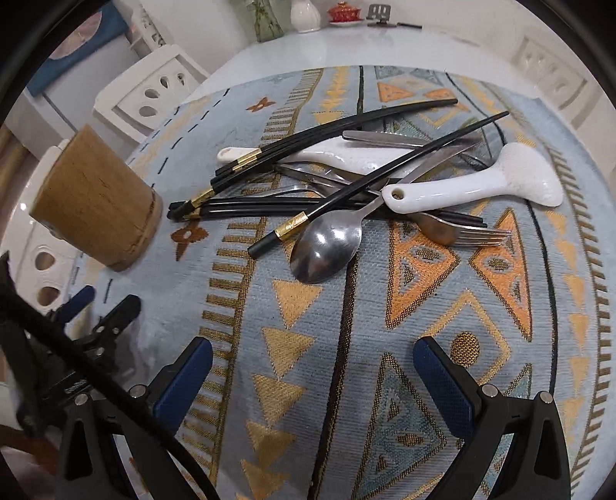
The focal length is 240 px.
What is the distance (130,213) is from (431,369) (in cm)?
23.9

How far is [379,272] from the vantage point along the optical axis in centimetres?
12.6

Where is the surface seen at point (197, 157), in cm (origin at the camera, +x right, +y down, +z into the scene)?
(-12.2, -12.6, 21.7)

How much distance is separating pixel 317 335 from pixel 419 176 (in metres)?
0.112

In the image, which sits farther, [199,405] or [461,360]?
[199,405]

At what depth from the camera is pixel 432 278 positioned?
11.8 centimetres

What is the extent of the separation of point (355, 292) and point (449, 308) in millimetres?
53

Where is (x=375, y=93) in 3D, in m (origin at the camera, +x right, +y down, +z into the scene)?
(0.073, -0.200, 0.201)

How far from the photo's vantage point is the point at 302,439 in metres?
0.101

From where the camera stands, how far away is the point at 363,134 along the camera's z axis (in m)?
0.140

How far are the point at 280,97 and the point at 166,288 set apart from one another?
0.264 m

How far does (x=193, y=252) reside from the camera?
163mm

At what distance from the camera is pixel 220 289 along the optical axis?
0.480 feet

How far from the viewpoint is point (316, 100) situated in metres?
0.213

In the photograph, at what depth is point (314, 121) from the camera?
18.5cm

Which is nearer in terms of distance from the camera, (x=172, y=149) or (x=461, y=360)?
(x=461, y=360)

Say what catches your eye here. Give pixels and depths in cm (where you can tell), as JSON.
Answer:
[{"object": "shiny steel spoon", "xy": [327, 250], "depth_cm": 12.7}, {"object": "steel fork", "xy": [462, 231], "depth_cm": 10.5}, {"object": "gold band", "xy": [292, 226]}, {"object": "white plastic rice paddle", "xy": [481, 185], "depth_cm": 11.4}]

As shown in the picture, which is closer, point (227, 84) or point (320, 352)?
point (320, 352)
